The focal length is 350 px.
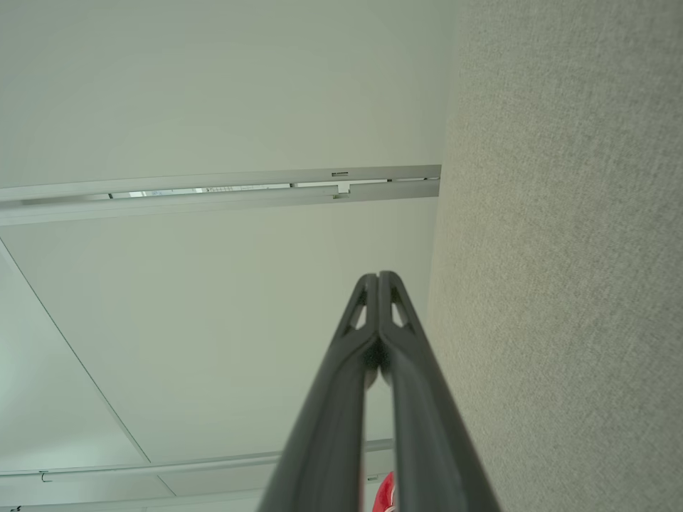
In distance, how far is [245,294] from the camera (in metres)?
0.825

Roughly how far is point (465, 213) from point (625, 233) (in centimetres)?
18.7

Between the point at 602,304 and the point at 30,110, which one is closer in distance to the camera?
the point at 602,304

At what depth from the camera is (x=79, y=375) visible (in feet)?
2.937

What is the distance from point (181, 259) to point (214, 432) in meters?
0.561

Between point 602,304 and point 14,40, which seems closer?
point 602,304

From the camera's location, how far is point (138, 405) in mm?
965

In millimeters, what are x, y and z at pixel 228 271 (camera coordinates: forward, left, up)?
(790, 247, -33)

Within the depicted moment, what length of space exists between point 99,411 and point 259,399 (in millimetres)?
419

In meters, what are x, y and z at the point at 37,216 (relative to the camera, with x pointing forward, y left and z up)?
(0.692, 0.579, 0.075)

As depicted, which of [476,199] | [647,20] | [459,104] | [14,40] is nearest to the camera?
[647,20]

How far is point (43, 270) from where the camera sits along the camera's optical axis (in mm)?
755

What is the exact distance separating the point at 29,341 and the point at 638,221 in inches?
43.93

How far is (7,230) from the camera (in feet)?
2.330

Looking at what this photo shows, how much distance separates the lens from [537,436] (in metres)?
0.221

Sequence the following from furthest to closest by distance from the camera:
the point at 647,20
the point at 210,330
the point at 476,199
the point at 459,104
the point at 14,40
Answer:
the point at 210,330 > the point at 14,40 > the point at 459,104 > the point at 476,199 > the point at 647,20

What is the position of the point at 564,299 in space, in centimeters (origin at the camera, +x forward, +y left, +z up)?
(18.7, -12.4, -2.4)

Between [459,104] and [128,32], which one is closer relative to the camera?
[459,104]

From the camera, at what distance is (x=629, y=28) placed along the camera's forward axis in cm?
13.6

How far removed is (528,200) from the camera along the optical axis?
0.216 metres

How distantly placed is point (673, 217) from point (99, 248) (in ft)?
2.846

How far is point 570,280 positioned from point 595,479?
0.347 feet

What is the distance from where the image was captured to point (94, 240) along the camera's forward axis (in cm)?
72.7
